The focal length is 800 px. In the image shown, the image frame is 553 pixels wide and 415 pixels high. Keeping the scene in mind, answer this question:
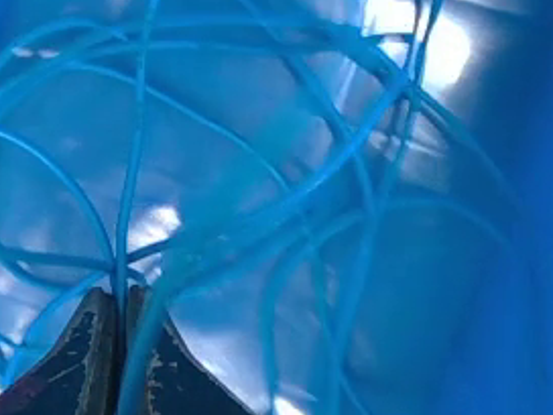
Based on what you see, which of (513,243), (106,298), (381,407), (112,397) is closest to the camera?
(112,397)

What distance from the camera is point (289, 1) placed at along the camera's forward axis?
186mm

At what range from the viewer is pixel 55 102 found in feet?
0.629

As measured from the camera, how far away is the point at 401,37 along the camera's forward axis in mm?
187

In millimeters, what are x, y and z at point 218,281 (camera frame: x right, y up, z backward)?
(-15, -18, -197)

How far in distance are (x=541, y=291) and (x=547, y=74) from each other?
0.054 meters

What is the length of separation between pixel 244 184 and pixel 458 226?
0.050 meters

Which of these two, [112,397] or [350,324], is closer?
[112,397]

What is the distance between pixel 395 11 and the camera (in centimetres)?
18.6

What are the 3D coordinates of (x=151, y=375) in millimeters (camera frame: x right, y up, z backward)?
(-16, -21, -99)

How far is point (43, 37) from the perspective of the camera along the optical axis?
7.43 inches

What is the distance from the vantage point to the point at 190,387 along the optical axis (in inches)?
3.80

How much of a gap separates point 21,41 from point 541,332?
130 mm

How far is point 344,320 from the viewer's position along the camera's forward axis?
0.197 m

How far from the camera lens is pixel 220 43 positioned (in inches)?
7.33

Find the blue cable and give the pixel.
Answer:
[125, 169]

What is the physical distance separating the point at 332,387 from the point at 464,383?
32mm

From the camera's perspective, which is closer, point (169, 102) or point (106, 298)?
point (106, 298)
